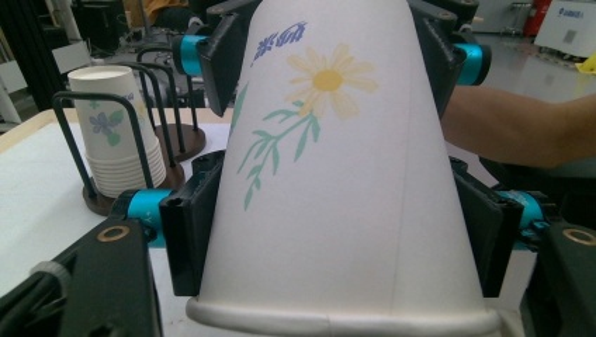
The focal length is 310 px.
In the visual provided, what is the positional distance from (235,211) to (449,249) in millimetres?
48

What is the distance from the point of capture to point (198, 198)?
78 millimetres

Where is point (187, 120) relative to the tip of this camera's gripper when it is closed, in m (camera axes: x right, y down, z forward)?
(-0.201, -0.091, 0.414)

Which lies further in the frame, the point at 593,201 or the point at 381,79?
the point at 593,201

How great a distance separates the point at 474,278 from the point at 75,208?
380 mm

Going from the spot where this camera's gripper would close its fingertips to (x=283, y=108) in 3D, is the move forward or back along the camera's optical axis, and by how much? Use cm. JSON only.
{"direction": "back", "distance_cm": 3.8}

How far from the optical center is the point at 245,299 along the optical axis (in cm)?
6.0

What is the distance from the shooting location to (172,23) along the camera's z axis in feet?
8.472

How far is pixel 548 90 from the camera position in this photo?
2959 mm

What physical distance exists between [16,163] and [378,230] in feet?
1.657

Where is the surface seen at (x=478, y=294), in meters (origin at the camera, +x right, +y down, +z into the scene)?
(0.039, 0.027, 0.065)

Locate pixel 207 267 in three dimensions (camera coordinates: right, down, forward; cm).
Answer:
(-2.1, 2.3, 7.2)

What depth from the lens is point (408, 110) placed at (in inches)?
2.98

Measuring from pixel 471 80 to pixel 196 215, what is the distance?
0.446ft

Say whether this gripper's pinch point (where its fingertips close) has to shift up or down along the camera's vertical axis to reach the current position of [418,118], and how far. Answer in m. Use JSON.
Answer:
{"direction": "up", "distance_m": 0.020}

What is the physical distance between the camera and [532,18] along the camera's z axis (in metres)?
4.738

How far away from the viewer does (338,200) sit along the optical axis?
65 millimetres

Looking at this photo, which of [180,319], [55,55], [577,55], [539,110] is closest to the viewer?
[180,319]

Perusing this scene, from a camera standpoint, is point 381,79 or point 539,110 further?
point 539,110

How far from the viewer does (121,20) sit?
3.498 meters

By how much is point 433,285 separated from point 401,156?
28 millimetres

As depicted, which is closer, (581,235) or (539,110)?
(581,235)

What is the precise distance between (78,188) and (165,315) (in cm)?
21.9

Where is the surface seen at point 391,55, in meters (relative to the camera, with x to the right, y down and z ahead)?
(0.025, -0.030, 0.081)

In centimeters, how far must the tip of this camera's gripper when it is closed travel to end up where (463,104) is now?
25.7

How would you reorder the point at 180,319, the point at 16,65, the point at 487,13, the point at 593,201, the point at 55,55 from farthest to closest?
1. the point at 487,13
2. the point at 55,55
3. the point at 16,65
4. the point at 593,201
5. the point at 180,319

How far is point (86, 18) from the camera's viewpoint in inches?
117.61
